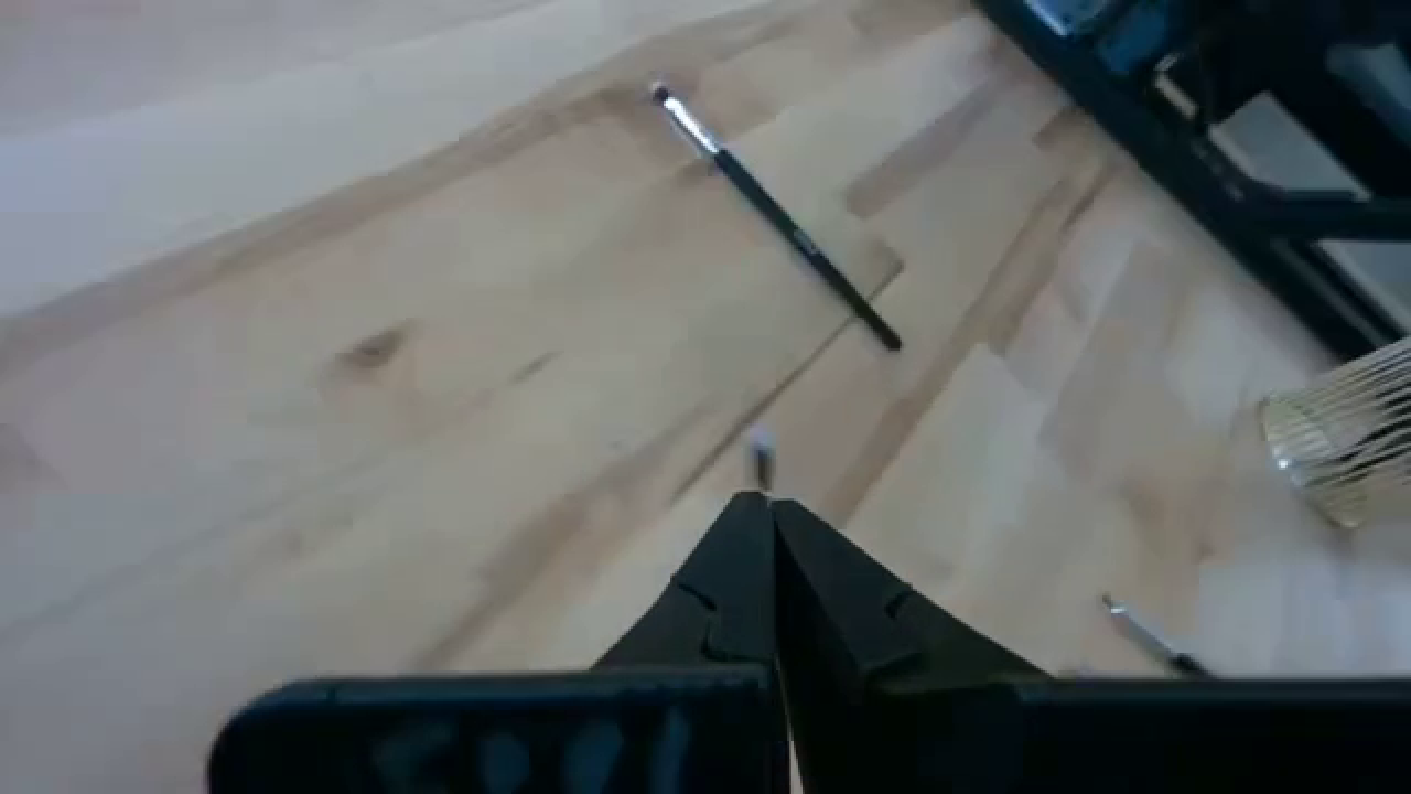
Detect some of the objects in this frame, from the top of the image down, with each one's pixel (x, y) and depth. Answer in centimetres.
black paintbrush: [682, 120]; 28.6 cm
black metal frame: [1275, 234]; 46.0 cm
wire mesh cup: [1341, 440]; 37.1 cm

